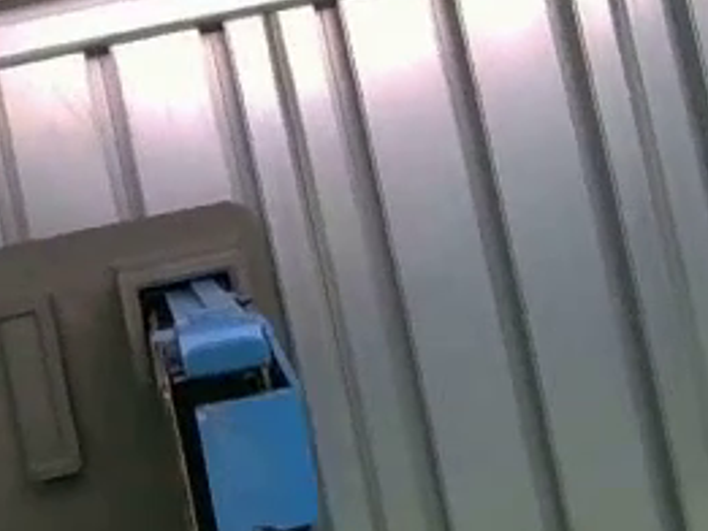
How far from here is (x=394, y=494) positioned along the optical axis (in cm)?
38.0

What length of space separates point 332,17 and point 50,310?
0.14 metres

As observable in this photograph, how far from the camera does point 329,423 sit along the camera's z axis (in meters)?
0.37

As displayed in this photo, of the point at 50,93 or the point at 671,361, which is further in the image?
the point at 671,361

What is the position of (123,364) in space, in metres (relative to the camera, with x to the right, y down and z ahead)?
(-0.075, 0.032, 0.348)

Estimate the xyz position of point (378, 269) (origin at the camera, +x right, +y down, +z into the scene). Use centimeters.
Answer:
(0.7, 0.1, 37.4)

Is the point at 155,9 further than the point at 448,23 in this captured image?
No

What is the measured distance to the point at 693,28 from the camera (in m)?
0.39

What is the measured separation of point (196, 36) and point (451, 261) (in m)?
0.12

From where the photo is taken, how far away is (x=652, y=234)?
1.282 ft

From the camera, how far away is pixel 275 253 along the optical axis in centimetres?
36.5

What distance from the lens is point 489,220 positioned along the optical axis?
1.250 ft

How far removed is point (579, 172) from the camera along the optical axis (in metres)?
0.38

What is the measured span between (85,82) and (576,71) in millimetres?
169

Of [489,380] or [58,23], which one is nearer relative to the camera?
[58,23]

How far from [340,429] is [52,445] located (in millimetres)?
97

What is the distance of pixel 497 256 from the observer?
15.06 inches

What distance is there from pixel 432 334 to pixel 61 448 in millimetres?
130

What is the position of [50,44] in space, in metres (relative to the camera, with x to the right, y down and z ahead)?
(-0.101, -0.074, 0.345)

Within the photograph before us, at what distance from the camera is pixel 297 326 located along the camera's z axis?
0.37 metres

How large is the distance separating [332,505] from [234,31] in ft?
0.54
